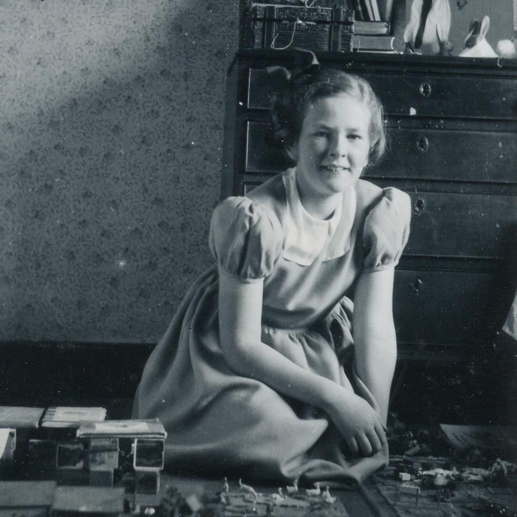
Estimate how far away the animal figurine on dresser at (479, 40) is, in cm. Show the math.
Opposite edges: (486, 15), (486, 58)
Physical size ≈ 12.0 cm
Apparent size = 58 - 15 = 43 px
Focal length ≈ 780 px
Depth = focal length · physical size / apparent size = 780 · 12.0 / 43 = 217.7 cm
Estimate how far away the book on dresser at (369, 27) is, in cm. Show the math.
Opposite edges: (353, 27), (389, 28)
Physical size ≈ 10.6 cm
Apparent size = √((389 - 353)² + (28 - 27)²) = 36 px
Depth = focal length · physical size / apparent size = 780 · 10.6 / 36 = 229.7 cm
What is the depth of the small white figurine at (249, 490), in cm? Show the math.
Opposite edges: (238, 488), (258, 498)
Physical size ≈ 3.8 cm
Apparent size = √((258 - 238)² + (498 - 488)²) = 22 px
Depth = focal length · physical size / apparent size = 780 · 3.8 / 22 = 134.7 cm
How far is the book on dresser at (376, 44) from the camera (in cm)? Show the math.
Opposite edges: (351, 43), (394, 44)
Physical size ≈ 12.8 cm
Apparent size = √((394 - 351)² + (44 - 43)²) = 43 px
Depth = focal length · physical size / apparent size = 780 · 12.8 / 43 = 232.2 cm
